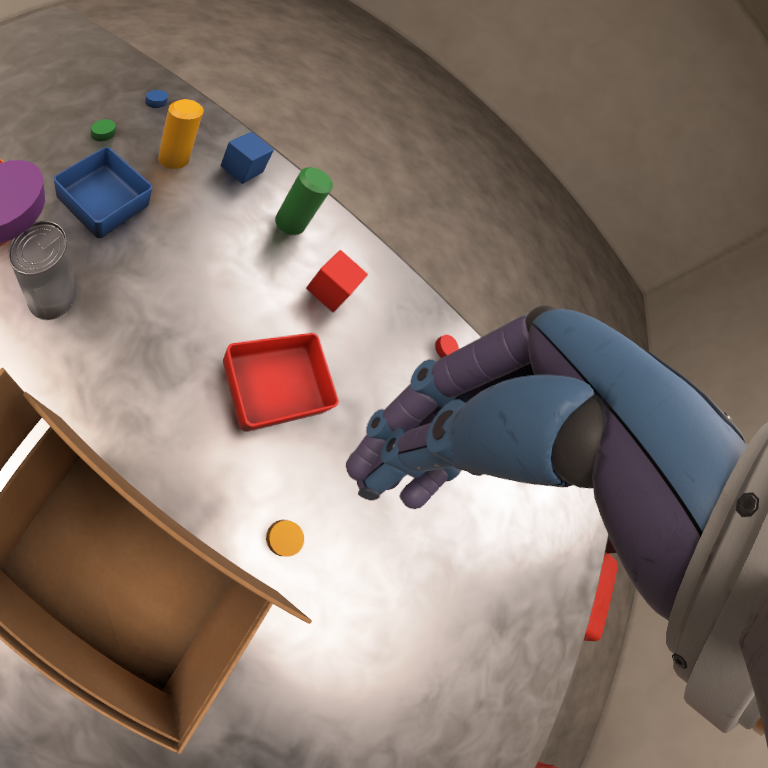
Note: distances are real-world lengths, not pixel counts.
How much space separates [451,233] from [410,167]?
534 millimetres

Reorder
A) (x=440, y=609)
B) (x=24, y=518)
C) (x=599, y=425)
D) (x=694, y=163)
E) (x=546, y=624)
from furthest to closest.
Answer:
(x=694, y=163)
(x=546, y=624)
(x=440, y=609)
(x=24, y=518)
(x=599, y=425)

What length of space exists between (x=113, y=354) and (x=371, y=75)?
3.286 meters

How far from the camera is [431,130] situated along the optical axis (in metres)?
2.601

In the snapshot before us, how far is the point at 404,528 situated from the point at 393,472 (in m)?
0.327

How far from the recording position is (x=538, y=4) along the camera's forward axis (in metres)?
2.495

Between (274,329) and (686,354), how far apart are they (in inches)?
170.55

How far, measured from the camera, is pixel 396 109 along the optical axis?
2.448m

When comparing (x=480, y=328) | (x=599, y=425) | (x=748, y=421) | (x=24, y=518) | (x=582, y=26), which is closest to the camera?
(x=599, y=425)

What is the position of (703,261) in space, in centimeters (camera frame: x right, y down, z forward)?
(410.4, -157.4, 366.7)

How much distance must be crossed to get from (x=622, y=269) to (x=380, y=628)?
5202 mm

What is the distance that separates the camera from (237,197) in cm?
48.0

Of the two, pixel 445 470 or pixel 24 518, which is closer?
pixel 445 470

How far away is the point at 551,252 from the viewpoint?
2.958m

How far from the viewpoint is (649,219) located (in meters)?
3.738

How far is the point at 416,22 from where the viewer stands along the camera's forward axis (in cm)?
317.3

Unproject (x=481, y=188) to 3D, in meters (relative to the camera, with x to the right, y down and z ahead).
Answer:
(0.741, -1.485, 2.653)

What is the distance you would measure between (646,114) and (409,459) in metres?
4.955

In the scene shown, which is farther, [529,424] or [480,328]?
[480,328]

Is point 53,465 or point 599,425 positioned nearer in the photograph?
point 599,425

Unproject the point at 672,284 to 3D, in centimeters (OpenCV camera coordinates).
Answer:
(377.9, -130.3, 403.5)

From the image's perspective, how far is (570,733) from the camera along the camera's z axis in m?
1.486

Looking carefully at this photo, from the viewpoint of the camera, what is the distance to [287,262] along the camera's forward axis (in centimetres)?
49.3
